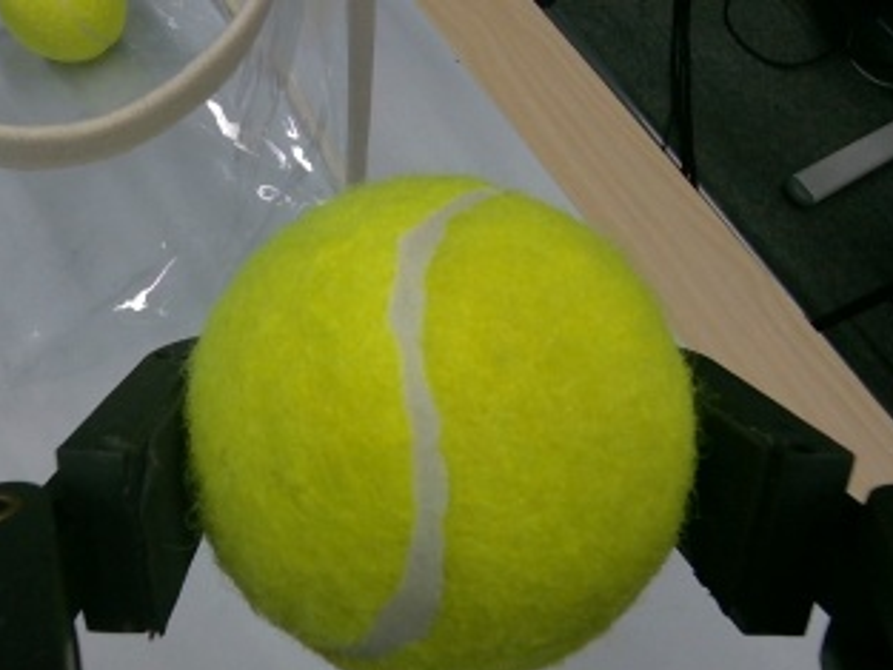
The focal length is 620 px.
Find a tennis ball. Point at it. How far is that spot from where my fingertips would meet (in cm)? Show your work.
Where the fingertips would meet: pixel (418, 377), depth ~ 11.2 cm
Tennis ball: pixel (440, 414), depth ~ 5.9 cm
Forward = object depth - fingertip depth = 5.9 - 11.2 = -5.3 cm
Right of the fingertips ~ -0.2 cm
Down from the fingertips ~ 0.0 cm
Straight-line distance = sqrt(forward**2 + right**2 + down**2) = sqrt((-5.3)**2 + (-0.2)**2 + 0.0**2) = 5.3 cm
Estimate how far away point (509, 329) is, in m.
0.063
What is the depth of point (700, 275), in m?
0.384
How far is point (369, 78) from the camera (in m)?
0.253
